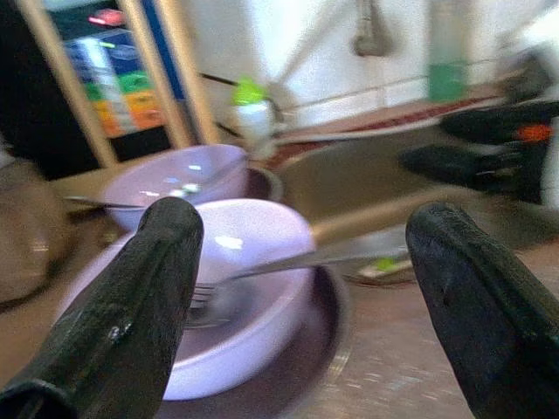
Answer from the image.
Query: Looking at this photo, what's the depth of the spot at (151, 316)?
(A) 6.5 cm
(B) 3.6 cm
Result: A
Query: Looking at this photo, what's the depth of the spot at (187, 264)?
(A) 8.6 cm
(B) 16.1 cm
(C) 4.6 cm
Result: A
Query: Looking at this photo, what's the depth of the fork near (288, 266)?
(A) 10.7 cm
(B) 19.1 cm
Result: B
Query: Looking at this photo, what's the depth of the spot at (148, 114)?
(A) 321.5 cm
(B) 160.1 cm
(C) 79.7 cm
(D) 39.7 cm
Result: D
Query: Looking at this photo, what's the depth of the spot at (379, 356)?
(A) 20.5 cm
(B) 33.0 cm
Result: A
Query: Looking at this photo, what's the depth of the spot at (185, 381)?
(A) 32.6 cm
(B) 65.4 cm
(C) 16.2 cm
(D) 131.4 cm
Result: C
